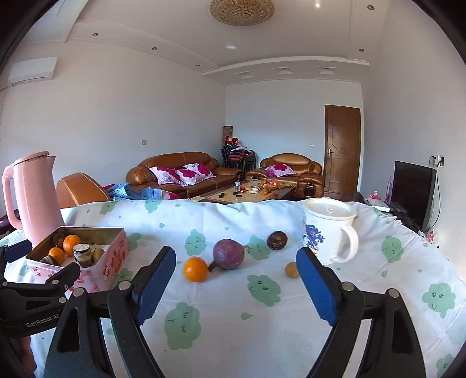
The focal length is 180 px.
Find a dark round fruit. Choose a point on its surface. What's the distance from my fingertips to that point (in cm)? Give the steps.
Where the fingertips would meet: at (236, 249), depth: about 12.9 cm
Dark round fruit: at (277, 240), depth: about 32.3 cm
Ahead = object depth - fingertip depth = 32.3 - 12.9 = 19.4 cm
Right of the fingertips: about 7.8 cm
Down from the fingertips: about 3.9 cm
Straight-line distance = sqrt(ahead^2 + right^2 + down^2) = sqrt(19.4^2 + 7.8^2 + 3.9^2) = 21.3 cm
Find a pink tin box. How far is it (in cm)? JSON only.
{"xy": [112, 256], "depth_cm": 22.9}
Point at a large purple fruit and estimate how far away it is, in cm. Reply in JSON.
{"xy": [229, 254], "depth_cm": 25.2}
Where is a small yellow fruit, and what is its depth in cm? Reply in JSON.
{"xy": [291, 269], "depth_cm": 24.6}
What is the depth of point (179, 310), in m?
0.184
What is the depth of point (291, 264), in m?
0.252
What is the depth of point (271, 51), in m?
2.501
